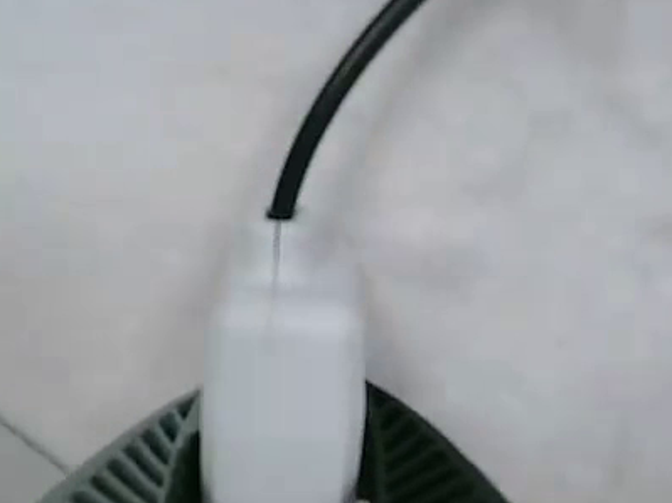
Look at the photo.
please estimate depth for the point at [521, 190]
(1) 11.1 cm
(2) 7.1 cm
(1)

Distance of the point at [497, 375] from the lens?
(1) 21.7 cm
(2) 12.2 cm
(2)

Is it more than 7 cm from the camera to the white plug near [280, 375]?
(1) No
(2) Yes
(2)

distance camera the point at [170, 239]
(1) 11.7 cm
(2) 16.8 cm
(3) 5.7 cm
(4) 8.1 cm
(1)

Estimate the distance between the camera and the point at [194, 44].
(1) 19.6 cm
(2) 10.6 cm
(2)

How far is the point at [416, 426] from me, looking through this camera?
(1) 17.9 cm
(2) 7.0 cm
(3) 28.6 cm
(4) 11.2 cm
(4)

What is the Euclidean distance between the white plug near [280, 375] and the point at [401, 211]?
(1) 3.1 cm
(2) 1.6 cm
(1)

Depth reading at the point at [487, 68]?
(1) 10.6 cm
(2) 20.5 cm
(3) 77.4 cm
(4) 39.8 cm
(1)

